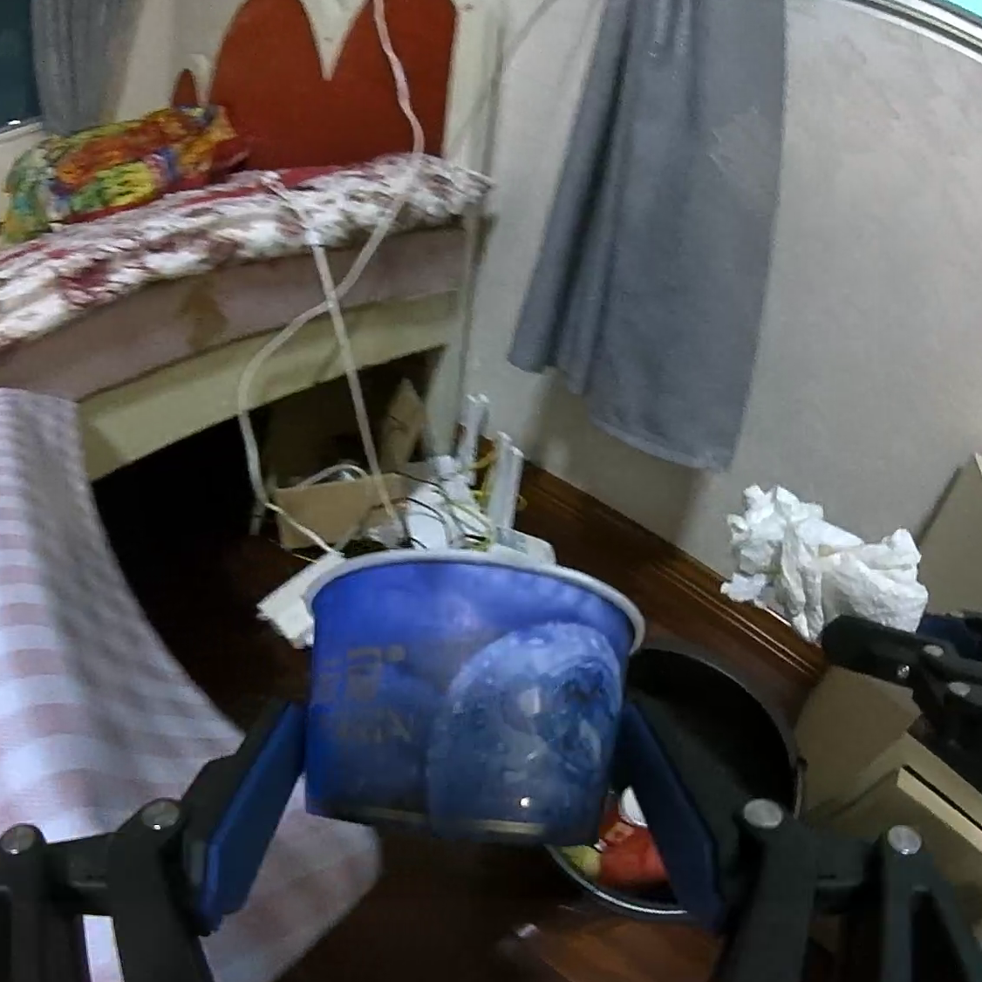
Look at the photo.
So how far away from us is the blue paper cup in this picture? 0.091 meters
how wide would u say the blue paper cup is 0.063 meters
